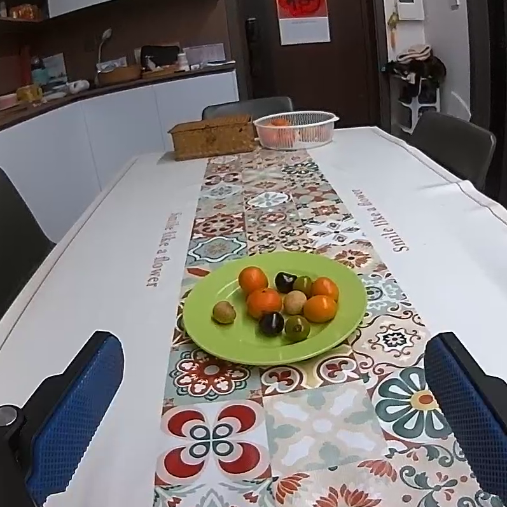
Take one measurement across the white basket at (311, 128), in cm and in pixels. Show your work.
Real span: about 23.8 cm
Edge pixels: (257, 132), (333, 128)
Span in the image = sqrt((333 - 257)^2 + (132 - 128)^2) = 76 px
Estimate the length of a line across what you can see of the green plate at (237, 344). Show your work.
Real span: about 21.7 cm
Edge pixels: (184, 323), (365, 294)
Span in the image = sqrt((365 - 184)^2 + (323 - 294)^2) = 183 px
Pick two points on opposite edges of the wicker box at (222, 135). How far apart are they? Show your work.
Real span: about 25.2 cm
Edge pixels: (173, 142), (253, 132)
Span in the image = sqrt((253 - 173)^2 + (142 - 132)^2) = 81 px
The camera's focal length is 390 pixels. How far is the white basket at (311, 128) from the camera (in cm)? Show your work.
Distance = focal length * real span / span in the image = 390 * 23.8 / 76 = 122.1 cm
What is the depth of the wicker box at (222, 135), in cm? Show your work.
Distance = focal length * real span / span in the image = 390 * 25.2 / 81 = 121.3 cm
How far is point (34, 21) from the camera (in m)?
1.68
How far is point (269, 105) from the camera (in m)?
1.46
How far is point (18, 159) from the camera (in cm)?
127.6
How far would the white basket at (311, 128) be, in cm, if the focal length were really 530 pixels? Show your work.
Distance = focal length * real span / span in the image = 530 * 23.8 / 76 = 166.0 cm
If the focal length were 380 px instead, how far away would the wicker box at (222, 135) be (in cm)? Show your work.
Distance = focal length * real span / span in the image = 380 * 25.2 / 81 = 118.2 cm
